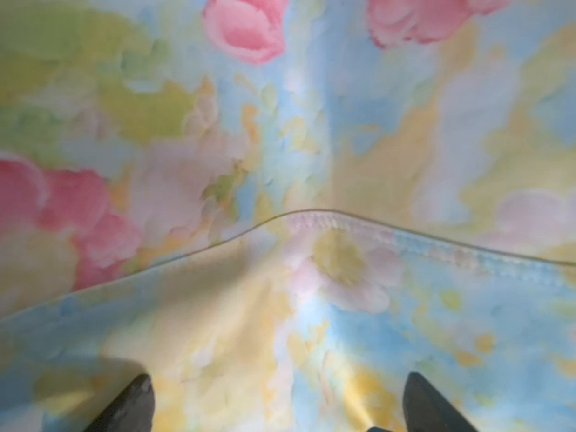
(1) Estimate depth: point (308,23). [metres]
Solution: 0.093 m
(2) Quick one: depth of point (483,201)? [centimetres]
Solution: 9.0 cm
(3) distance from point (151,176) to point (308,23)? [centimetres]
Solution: 6.1 cm
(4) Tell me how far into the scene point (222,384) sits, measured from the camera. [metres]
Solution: 0.106 m
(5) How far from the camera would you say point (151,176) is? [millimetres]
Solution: 79 mm
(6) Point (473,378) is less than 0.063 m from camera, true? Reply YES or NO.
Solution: NO
